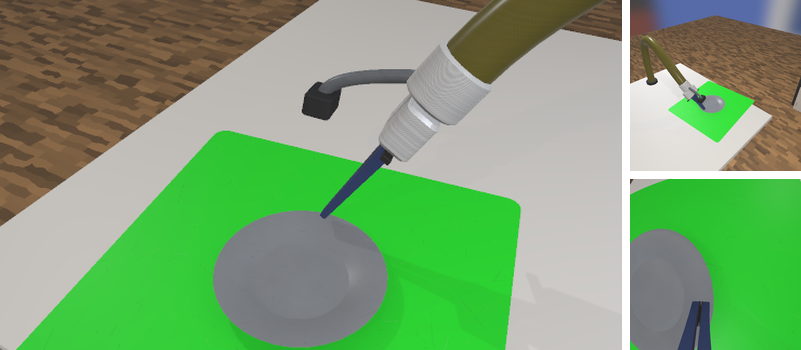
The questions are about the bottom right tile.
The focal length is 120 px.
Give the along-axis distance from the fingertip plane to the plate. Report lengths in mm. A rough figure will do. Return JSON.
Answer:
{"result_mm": 34}
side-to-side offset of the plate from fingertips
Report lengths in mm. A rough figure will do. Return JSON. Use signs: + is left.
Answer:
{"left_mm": 60}
